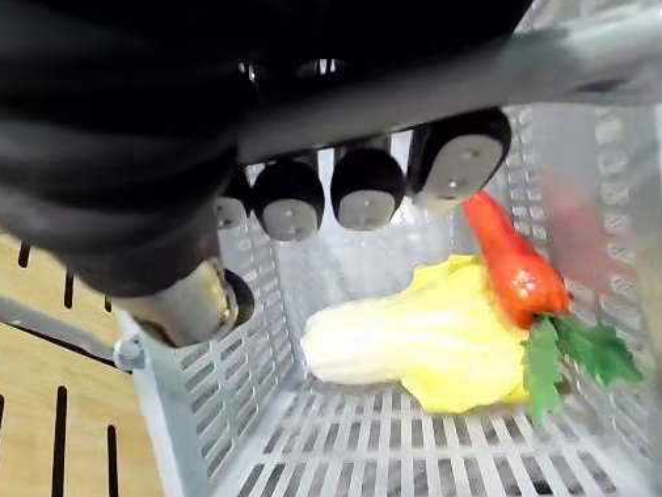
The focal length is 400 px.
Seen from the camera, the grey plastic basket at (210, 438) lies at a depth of 9.9 inches.
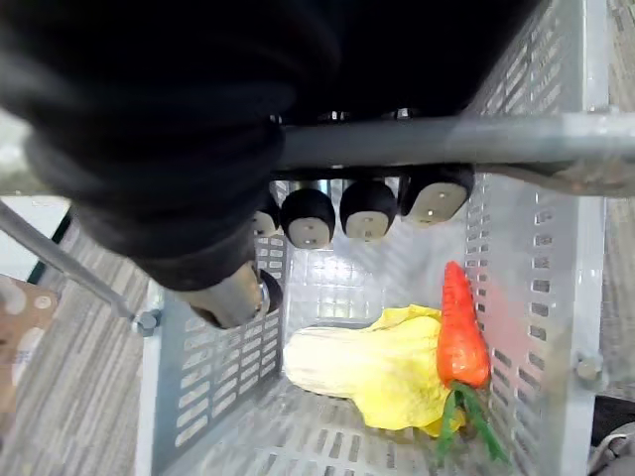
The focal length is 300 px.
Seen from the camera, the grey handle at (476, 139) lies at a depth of 2.5 inches.
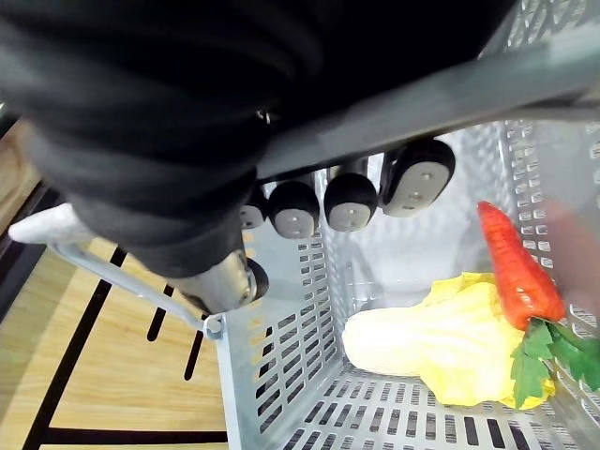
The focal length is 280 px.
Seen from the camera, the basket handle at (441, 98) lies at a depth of 2.3 inches.
